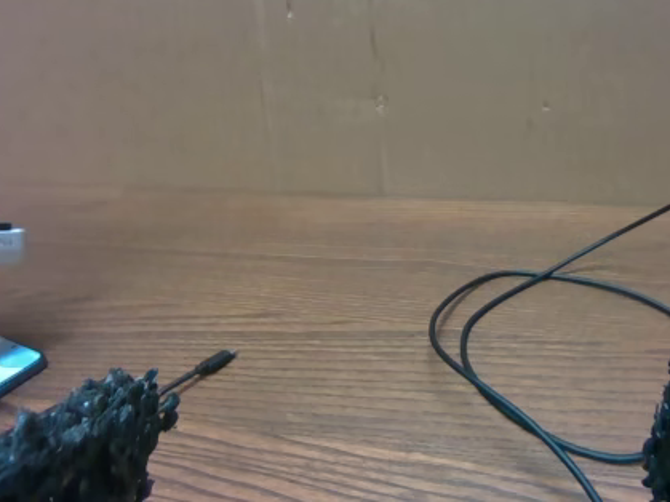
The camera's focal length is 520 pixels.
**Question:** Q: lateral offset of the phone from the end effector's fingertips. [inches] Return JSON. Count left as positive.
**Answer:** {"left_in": 12.0}

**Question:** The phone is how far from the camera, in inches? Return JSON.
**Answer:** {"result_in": 15.2}

